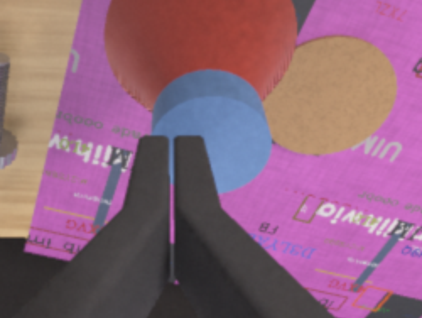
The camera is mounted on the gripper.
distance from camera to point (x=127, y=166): 382 mm
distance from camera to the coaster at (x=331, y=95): 349 mm
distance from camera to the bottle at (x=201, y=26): 136 mm
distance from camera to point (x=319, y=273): 472 mm
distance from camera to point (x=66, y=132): 359 mm
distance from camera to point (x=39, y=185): 389 mm
